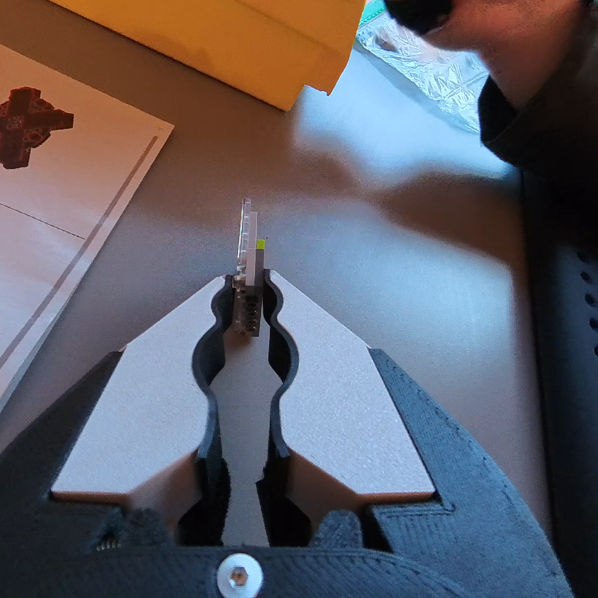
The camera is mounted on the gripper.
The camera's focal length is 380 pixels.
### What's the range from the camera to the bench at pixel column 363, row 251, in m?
~0.243m

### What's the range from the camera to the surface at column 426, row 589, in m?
~0.050m

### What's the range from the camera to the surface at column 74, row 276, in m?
~0.151m

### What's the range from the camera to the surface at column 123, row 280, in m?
~0.162m

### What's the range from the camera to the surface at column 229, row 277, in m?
~0.131m

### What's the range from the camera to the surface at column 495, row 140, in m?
~0.346m

